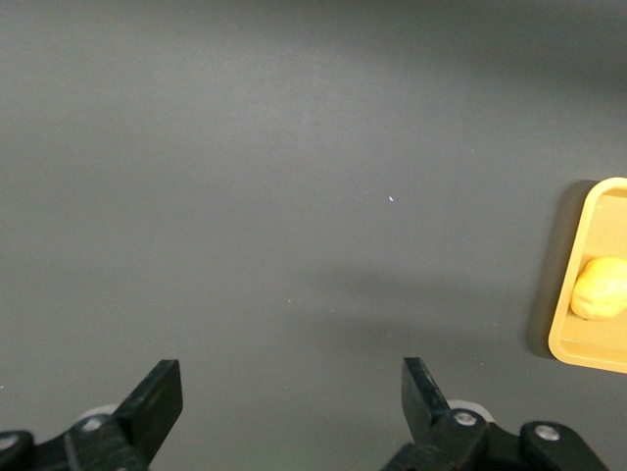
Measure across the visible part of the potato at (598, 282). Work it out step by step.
Physical span ≈ 8.4 cm
Edges: (598, 257), (598, 320)
Apparent span = 320 − 257 = 63 px
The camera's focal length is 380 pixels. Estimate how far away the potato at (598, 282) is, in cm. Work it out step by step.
Distance = focal length × physical span / apparent span = 380 × 8.4 / 63 = 50.7 cm
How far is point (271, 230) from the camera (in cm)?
56.6
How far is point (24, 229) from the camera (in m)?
0.60
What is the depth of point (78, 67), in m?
0.55
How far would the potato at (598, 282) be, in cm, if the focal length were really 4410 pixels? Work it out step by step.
Distance = focal length × physical span / apparent span = 4410 × 8.4 / 63 = 588.0 cm
